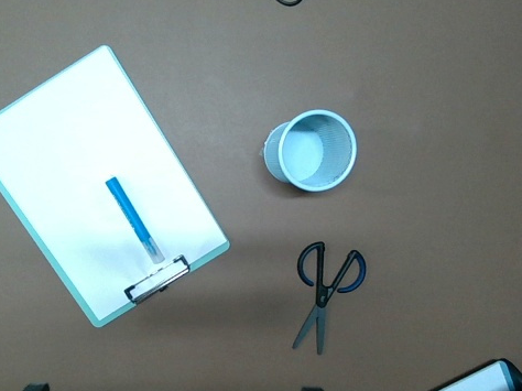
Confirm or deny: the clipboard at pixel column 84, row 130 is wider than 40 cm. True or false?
False.

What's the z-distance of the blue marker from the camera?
54.9 cm from the camera.

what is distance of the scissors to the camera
I'd estimate 60.3 cm.

